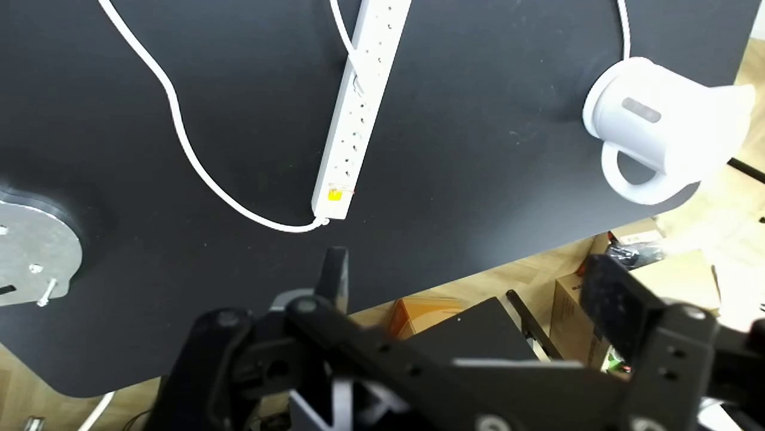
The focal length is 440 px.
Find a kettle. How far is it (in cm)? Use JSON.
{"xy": [666, 129], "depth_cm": 63.8}
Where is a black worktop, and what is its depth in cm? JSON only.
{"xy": [467, 168], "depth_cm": 73.4}
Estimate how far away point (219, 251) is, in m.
0.69
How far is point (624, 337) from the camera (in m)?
0.13
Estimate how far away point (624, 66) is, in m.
0.70
